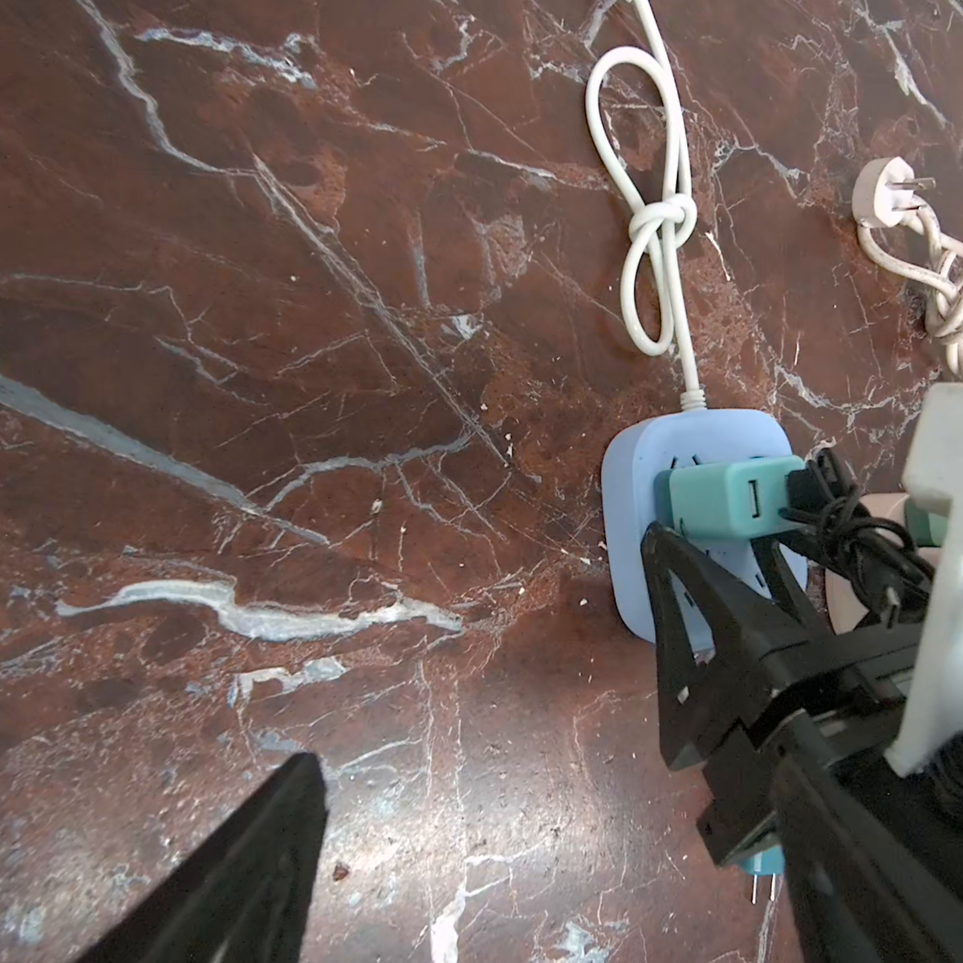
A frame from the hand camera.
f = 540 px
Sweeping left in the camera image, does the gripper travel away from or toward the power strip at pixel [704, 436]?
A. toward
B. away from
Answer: B
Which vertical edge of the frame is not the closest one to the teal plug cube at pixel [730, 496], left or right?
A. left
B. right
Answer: A
